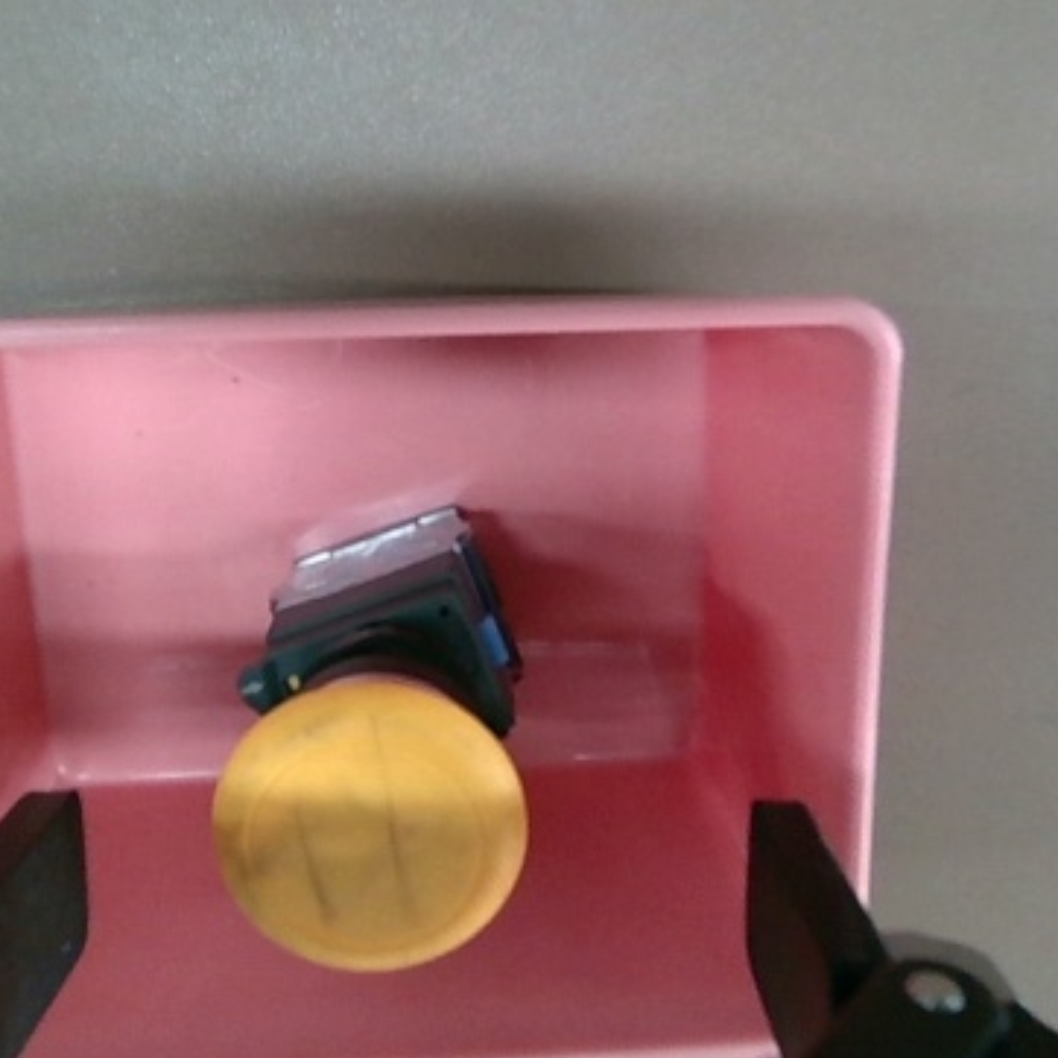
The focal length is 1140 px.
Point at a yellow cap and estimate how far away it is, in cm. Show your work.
Position in the image: (366, 805)
Opposite edges: (214, 824), (524, 824)
Size in pixels = 524 - 214 = 310 px
Physical size ≈ 3.7 cm
Depth = focal length * physical size / size in pixels = 1140 * 3.7 / 310 = 13.6 cm
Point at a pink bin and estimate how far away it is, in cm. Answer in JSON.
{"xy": [16, 536], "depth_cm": 20.3}
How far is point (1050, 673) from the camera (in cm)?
22.6
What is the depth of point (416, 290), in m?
0.202
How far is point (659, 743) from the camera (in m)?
0.223
